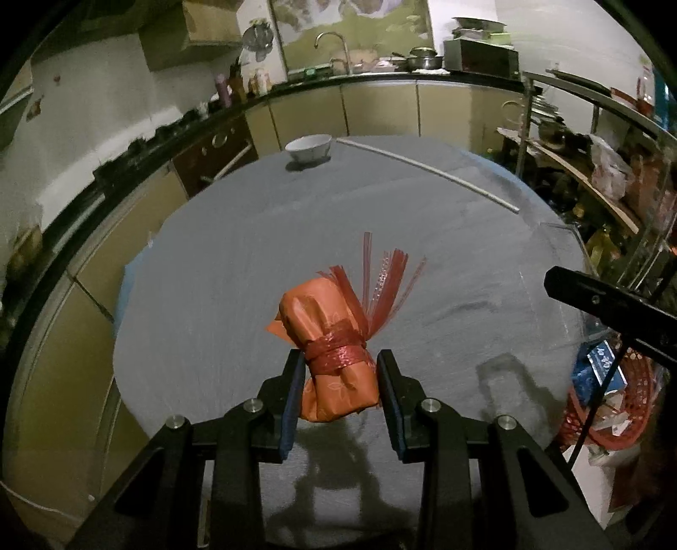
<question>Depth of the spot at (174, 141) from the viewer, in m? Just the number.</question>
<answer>0.562</answer>
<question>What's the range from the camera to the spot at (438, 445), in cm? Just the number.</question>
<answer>6.0</answer>
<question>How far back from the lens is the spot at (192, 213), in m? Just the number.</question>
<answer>0.555</answer>
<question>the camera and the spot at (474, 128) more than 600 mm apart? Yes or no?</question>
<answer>Yes.</answer>
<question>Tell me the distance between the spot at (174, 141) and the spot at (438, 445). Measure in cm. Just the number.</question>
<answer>86.3</answer>
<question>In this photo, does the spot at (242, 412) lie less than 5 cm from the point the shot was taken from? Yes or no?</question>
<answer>No.</answer>
